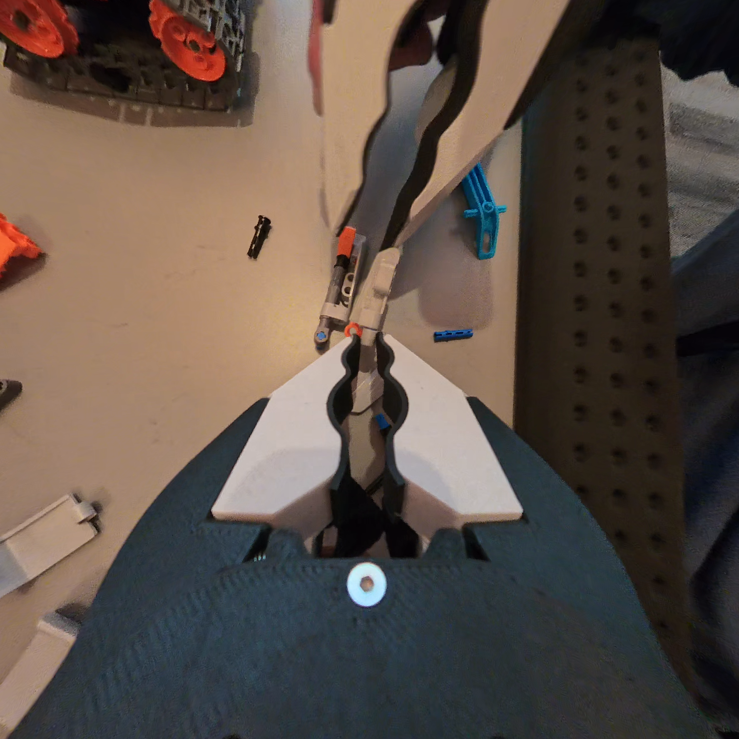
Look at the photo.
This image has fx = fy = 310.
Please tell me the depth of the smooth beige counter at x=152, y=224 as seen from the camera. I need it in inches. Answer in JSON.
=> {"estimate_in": 6.8}
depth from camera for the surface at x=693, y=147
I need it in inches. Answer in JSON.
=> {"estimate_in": 50.4}
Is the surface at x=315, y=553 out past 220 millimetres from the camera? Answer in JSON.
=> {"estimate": false}
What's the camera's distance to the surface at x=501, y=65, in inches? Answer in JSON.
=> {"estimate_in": 4.1}
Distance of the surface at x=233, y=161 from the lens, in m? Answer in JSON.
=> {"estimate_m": 0.185}
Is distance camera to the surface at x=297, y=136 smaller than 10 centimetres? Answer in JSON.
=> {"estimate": false}
